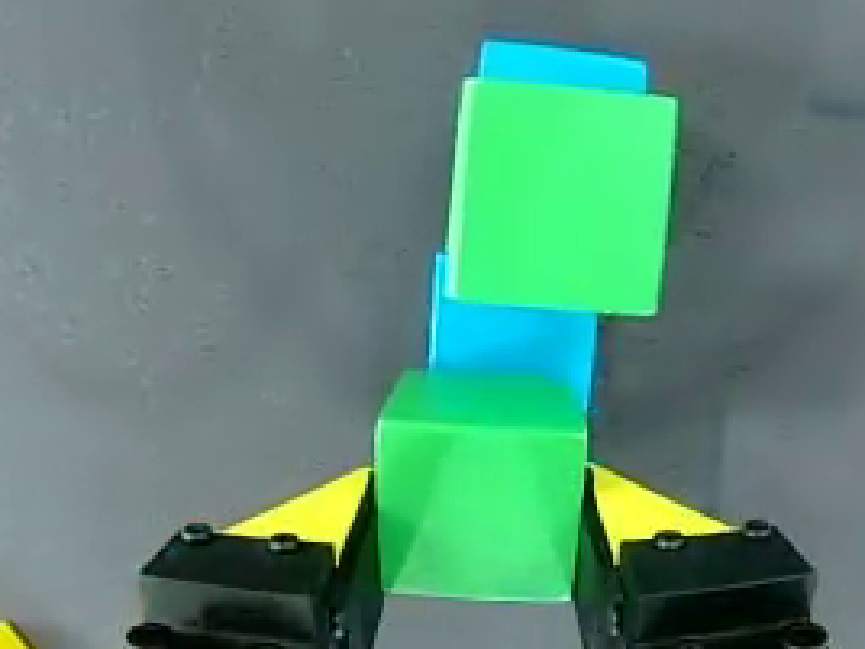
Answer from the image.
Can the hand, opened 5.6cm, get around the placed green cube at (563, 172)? Yes.
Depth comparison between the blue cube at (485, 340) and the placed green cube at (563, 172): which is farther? The blue cube.
